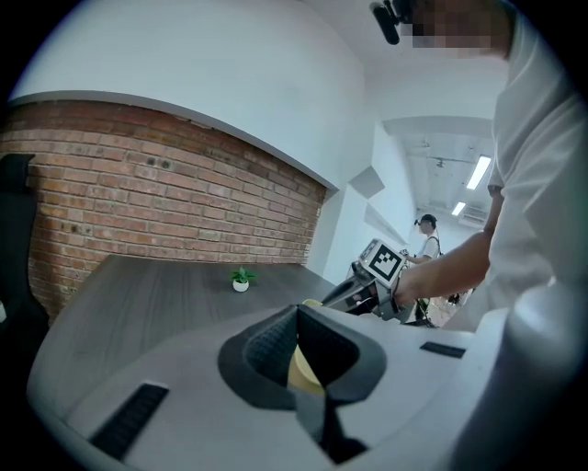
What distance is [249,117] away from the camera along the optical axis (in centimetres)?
50.3

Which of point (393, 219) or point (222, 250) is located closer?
point (222, 250)

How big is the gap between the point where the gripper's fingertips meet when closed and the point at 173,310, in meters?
0.44

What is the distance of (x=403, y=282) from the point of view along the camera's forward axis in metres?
0.22

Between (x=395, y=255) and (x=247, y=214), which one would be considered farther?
(x=247, y=214)

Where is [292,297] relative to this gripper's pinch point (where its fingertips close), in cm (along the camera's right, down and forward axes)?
(-1.3, 22.5, 49.1)

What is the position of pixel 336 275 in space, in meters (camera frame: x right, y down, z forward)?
(0.384, 0.347, 1.179)

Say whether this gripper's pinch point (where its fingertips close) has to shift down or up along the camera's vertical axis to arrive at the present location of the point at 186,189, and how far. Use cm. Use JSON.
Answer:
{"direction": "up", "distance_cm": 28.0}

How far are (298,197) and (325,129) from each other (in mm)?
516

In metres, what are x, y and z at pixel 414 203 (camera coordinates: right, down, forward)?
(3.787, -1.033, 3.449)

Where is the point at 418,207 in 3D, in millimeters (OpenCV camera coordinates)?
(4604, -1083, 4024)

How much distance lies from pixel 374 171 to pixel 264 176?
0.80m

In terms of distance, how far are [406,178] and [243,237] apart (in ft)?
10.85

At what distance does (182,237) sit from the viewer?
1.898 ft

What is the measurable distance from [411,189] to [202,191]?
13.645 ft

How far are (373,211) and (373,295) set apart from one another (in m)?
1.59

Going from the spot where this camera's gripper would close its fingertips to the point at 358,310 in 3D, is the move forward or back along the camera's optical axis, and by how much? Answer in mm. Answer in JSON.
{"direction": "forward", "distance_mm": 157}

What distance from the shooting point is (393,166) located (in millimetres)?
1691

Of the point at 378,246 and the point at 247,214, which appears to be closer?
the point at 378,246

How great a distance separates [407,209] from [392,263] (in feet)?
12.19

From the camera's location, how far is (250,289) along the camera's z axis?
1.865 feet

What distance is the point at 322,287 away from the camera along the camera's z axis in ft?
2.58

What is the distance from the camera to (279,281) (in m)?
0.72

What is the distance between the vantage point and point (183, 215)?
561 millimetres

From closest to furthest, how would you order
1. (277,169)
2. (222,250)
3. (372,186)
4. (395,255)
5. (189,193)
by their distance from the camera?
(395,255), (189,193), (222,250), (277,169), (372,186)

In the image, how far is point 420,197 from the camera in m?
3.41

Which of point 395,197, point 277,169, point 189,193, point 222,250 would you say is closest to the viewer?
point 189,193
